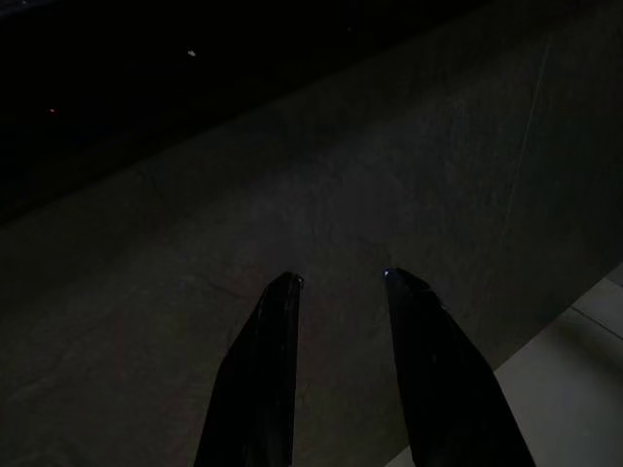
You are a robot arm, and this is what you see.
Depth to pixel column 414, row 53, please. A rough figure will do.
241 mm

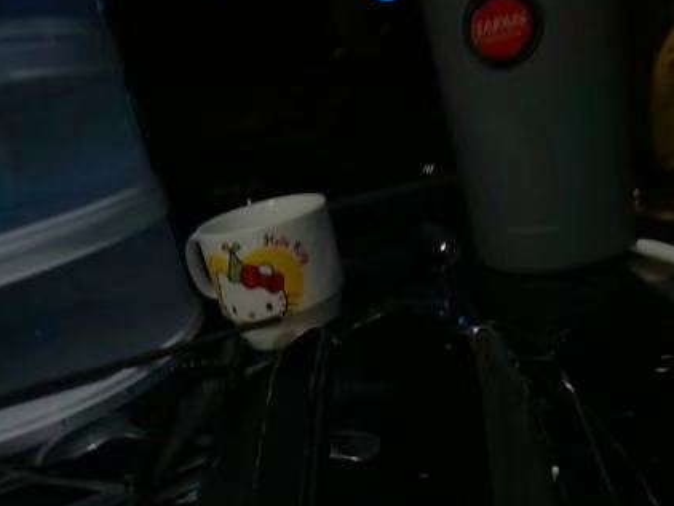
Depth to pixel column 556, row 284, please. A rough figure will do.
415 mm

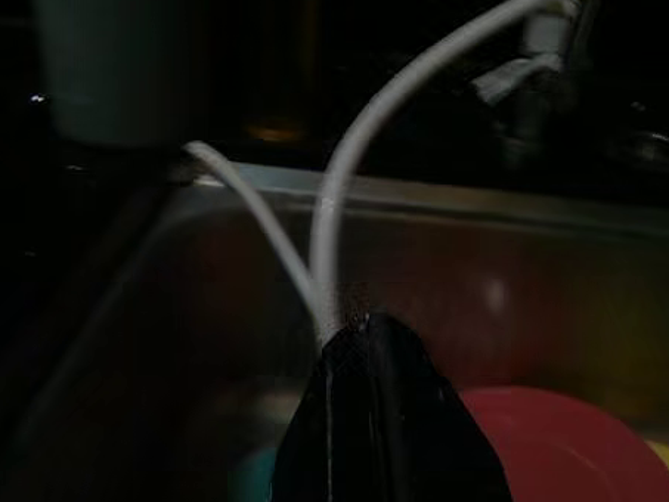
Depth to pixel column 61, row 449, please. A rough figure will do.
258 mm

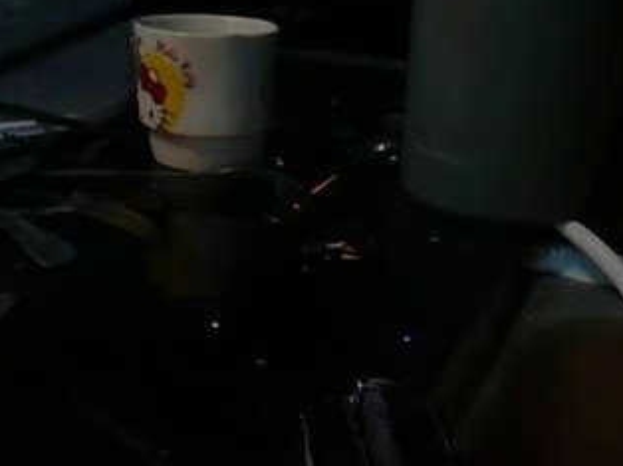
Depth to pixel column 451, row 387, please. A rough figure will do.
317 mm

